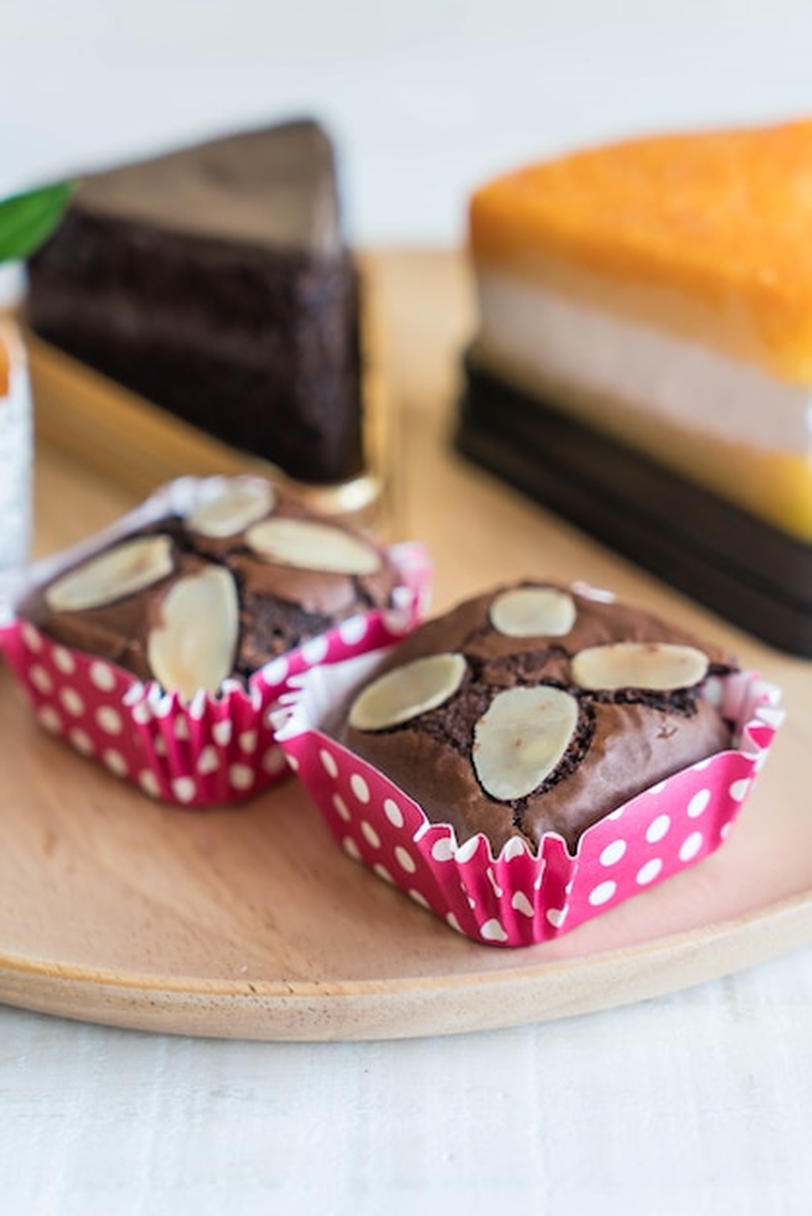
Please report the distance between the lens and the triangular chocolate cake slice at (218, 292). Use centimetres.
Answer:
Around 43.8 centimetres
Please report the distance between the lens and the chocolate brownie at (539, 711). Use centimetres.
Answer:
Around 34.2 centimetres
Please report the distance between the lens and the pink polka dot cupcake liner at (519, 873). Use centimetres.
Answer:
Around 32.7 centimetres
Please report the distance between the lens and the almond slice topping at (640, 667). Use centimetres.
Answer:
Around 35.0 centimetres
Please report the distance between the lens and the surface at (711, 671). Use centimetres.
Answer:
Around 35.2 centimetres
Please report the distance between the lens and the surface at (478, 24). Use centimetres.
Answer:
Around 60.1 centimetres
